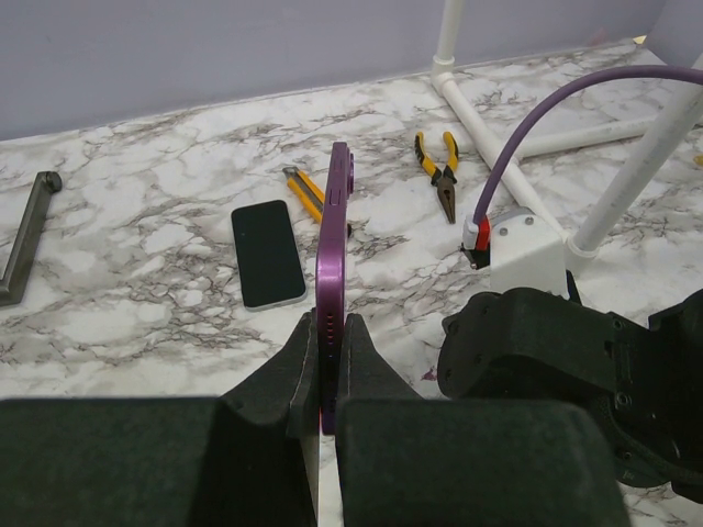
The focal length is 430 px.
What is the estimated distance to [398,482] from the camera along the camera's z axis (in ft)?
0.097

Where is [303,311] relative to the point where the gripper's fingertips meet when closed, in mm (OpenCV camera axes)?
(-49, 27, 315)

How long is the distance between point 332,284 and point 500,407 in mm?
81

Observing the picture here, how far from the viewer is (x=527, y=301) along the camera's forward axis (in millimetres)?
193

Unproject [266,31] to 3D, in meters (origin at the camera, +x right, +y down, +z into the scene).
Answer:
(-0.128, -0.343, 0.617)

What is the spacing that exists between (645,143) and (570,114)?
35.7cm

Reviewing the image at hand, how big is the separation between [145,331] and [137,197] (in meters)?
0.204

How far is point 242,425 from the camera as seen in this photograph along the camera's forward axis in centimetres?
4.1

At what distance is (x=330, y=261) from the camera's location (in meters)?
0.114

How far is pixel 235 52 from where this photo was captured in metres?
0.628

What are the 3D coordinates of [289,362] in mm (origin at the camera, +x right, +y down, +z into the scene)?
(-15, 21, 98)

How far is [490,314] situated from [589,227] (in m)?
0.280

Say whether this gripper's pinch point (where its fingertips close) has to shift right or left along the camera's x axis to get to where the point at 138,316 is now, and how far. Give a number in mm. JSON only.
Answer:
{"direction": "left", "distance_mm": 226}

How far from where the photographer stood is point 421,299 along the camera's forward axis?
0.472m

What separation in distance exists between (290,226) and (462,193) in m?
0.227

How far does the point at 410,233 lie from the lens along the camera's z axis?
52.4 centimetres

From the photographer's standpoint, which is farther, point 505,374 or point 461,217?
point 461,217

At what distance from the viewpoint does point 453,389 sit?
0.706 ft

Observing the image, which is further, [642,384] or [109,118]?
[109,118]

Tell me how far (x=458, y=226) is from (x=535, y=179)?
0.467ft

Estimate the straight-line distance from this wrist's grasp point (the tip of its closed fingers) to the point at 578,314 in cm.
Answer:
12.0

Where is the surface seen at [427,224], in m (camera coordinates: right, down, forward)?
(0.090, -0.055, 0.532)

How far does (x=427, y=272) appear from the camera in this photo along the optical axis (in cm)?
49.1

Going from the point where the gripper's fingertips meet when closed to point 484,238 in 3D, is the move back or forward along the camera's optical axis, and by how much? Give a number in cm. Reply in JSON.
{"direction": "forward", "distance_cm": 14.8}

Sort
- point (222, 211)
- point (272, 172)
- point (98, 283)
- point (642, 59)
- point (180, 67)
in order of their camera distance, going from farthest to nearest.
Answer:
point (642, 59) > point (180, 67) > point (272, 172) > point (222, 211) > point (98, 283)

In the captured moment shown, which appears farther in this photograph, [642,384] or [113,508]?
[642,384]

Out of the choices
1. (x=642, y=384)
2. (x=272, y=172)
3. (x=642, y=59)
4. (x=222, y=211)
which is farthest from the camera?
(x=642, y=59)
